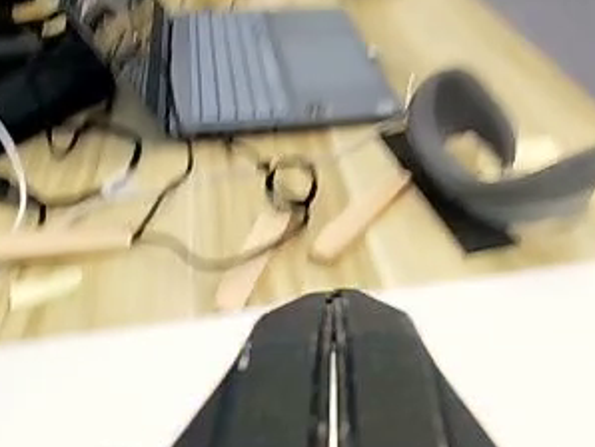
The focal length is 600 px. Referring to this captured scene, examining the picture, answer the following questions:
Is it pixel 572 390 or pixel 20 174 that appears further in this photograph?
pixel 20 174

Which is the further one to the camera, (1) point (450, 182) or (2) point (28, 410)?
(1) point (450, 182)

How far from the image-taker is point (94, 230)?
493mm

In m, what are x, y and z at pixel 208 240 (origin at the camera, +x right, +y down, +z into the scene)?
(-0.070, 0.014, 0.487)

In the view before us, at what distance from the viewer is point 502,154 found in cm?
53.1

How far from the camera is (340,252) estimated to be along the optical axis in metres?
0.46

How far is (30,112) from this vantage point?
62.8cm

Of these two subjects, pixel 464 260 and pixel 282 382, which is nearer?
pixel 282 382

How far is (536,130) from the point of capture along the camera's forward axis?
58.3 cm

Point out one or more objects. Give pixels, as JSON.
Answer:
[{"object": "cluttered wooden desk", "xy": [534, 128]}]

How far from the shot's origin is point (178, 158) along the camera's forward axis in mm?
584

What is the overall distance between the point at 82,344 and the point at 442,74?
1.160 ft

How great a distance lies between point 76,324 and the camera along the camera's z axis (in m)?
0.43

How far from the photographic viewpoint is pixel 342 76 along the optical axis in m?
0.68

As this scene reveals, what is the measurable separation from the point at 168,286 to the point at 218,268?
0.127 feet

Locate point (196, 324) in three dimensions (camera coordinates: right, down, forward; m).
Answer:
(-0.067, 0.068, 0.405)

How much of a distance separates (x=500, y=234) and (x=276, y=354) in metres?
0.42

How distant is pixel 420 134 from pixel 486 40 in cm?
33.8
